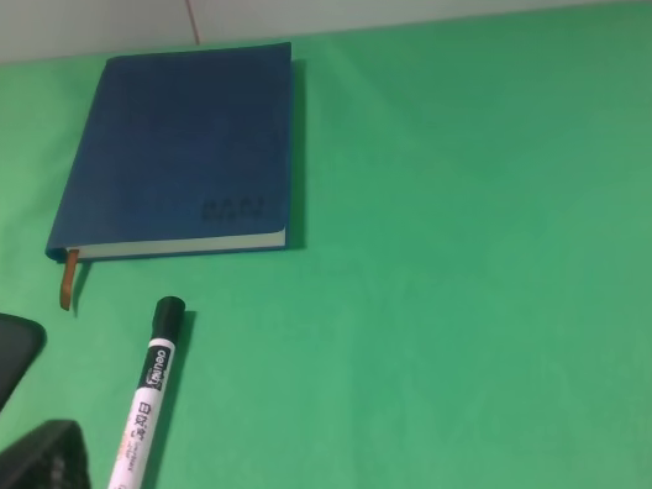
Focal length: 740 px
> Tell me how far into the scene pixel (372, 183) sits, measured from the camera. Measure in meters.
0.535 meters.
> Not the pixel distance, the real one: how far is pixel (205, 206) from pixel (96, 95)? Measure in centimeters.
17.0 centimeters.
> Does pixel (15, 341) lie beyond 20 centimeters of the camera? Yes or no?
Yes.
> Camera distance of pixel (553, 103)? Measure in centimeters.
58.1 centimeters.
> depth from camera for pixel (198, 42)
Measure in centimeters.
69.6 centimeters.
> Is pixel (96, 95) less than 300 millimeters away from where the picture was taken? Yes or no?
No.
